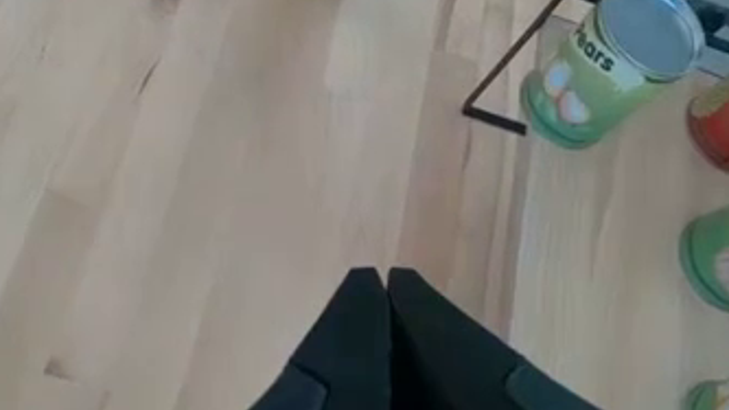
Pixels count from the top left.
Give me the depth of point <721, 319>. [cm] 48.7 cm.
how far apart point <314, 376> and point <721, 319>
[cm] 48.4 cm.
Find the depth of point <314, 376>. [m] 0.069 m.
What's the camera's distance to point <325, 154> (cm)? 61.0 cm.
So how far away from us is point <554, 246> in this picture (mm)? 469 mm.
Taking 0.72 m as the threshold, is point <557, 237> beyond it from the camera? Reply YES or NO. NO.
